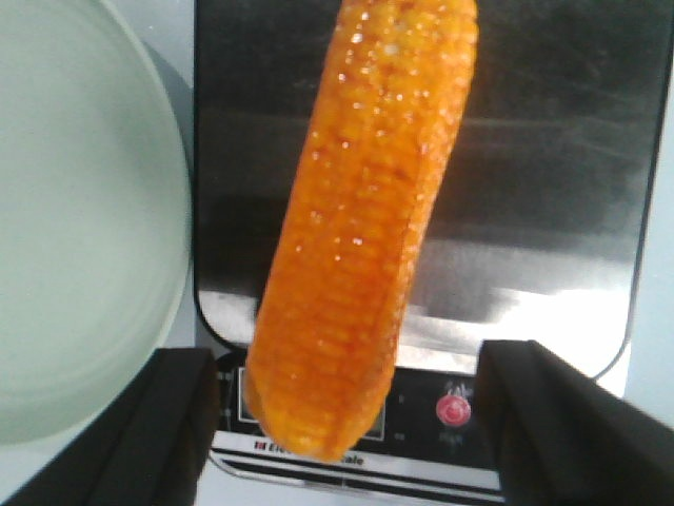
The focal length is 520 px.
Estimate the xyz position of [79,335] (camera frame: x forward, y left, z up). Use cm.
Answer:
(21.9, 10.7, -4.0)

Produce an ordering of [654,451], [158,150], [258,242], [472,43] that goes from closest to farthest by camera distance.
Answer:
[654,451]
[472,43]
[258,242]
[158,150]

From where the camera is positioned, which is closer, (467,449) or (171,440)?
(171,440)

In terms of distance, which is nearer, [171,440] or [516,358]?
[171,440]

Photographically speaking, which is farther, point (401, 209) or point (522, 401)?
point (401, 209)

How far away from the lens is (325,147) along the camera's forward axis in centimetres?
12.4

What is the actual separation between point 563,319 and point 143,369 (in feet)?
0.396

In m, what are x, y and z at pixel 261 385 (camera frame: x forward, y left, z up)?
(0.137, 0.019, -0.038)

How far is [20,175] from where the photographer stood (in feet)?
0.703

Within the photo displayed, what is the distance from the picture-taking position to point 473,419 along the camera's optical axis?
18.1cm

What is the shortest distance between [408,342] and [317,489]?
0.074 metres

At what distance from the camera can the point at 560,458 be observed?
7.8 cm

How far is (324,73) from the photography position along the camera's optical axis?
0.129 meters

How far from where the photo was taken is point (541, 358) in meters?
0.102

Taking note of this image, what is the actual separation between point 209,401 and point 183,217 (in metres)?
0.088

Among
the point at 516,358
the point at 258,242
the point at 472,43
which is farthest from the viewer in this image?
the point at 258,242

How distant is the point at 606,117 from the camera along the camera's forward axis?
147 mm

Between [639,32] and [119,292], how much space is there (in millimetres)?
201

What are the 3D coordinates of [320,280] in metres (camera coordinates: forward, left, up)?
(0.126, 0.003, -0.010)

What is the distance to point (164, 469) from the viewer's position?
77 millimetres

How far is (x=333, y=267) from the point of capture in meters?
0.126

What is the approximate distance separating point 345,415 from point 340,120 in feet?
0.239

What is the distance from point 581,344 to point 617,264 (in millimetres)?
26
